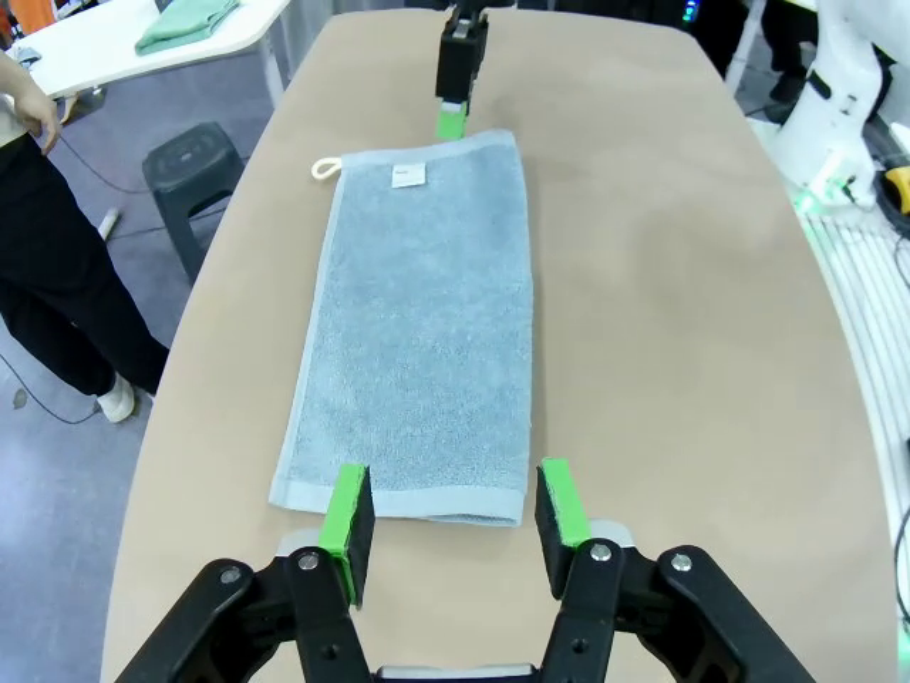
Input: I need the width of the towel @ (420, 315). Report lengths in centimeters.
Output: Close to 17.4 centimetres.
Input: From the camera, how far is the small white label @ (408, 174) in centimeters?
Output: 47.9 centimetres or so.
Input: What's the range from the camera to the towel @ (420, 315) in centimeters?
Output: Close to 39.7 centimetres.
Input: Taking depth into account, what's the distance between the small white label @ (408, 174) and the towel @ (420, 315) in centimeters?
Output: Around 16.6 centimetres, point to point.
